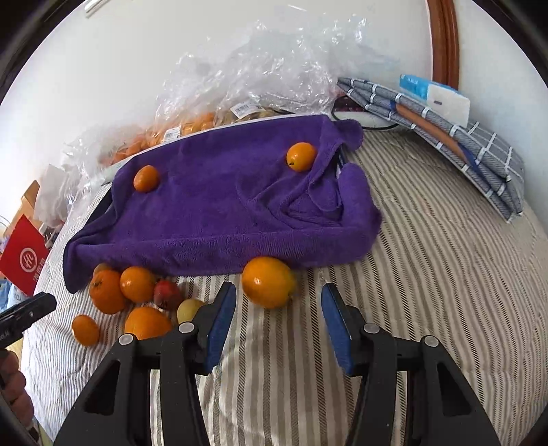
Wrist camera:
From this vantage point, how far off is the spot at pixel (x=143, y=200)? 24.8cm
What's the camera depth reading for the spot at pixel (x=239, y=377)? 10.8cm
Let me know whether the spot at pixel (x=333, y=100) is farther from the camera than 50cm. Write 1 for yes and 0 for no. 0
